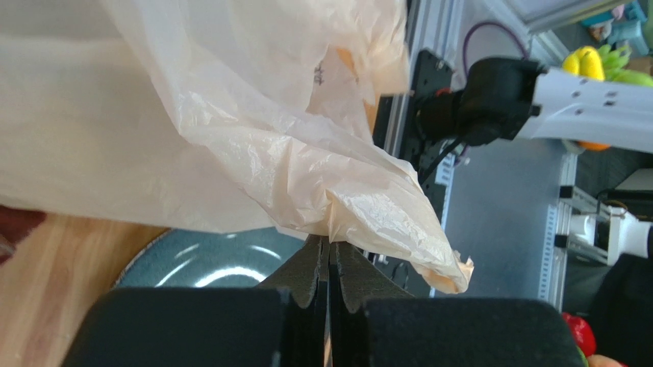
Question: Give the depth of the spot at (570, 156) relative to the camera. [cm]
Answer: About 75.4 cm.

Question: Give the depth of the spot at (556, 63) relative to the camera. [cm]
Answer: About 71.8 cm.

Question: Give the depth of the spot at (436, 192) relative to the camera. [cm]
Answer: About 47.9 cm.

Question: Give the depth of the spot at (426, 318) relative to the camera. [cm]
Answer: About 3.2 cm.

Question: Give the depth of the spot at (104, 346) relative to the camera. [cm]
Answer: About 3.0 cm.

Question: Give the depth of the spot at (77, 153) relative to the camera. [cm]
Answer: About 24.1 cm.

